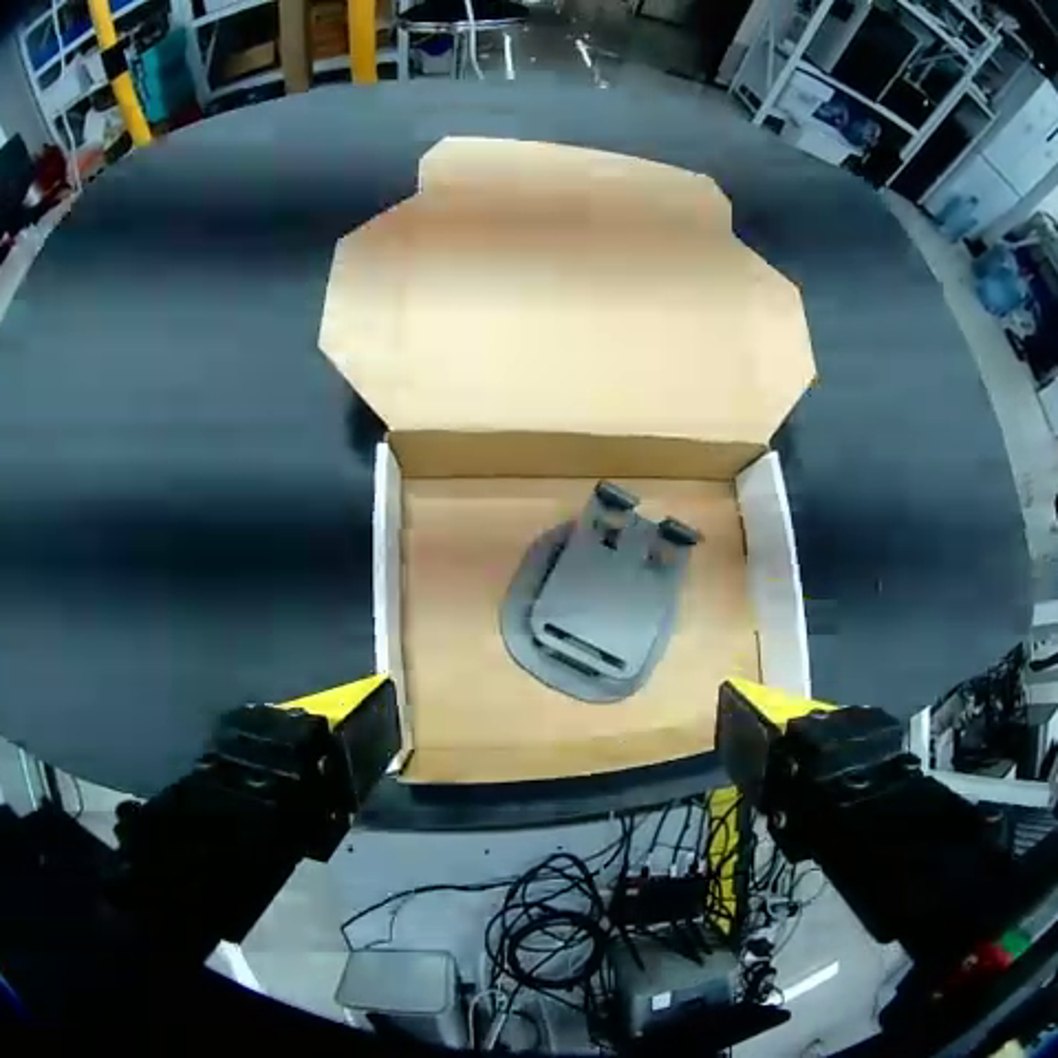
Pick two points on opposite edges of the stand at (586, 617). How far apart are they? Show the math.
Physical size ≈ 9.2 cm
Edge pixels: (548, 687), (642, 517)
Size in pixels = √((642 - 548)² + (687 - 517)²) = 194 px
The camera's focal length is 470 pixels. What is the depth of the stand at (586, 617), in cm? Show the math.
Depth = focal length × physical size / size in pixels = 470 × 9.2 / 194 = 22.3 cm
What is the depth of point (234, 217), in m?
0.25
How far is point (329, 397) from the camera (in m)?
0.23
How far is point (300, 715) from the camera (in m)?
0.07
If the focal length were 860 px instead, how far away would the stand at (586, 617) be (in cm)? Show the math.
Depth = focal length × physical size / size in pixels = 860 × 9.2 / 194 = 40.8 cm
